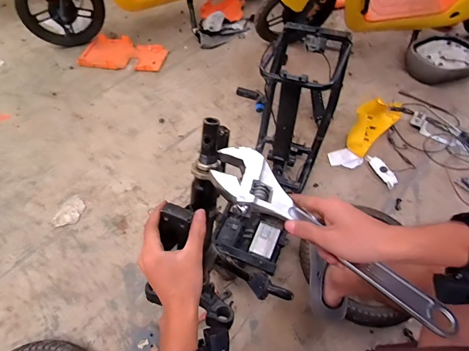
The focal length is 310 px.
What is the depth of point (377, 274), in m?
0.390
